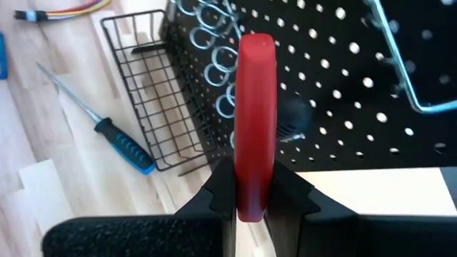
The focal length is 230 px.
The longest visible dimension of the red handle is 72 mm.
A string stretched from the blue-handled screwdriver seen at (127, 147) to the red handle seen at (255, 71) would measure 366 mm.
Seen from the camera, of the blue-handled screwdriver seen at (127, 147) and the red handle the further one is the blue-handled screwdriver.
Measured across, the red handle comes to 14 mm.
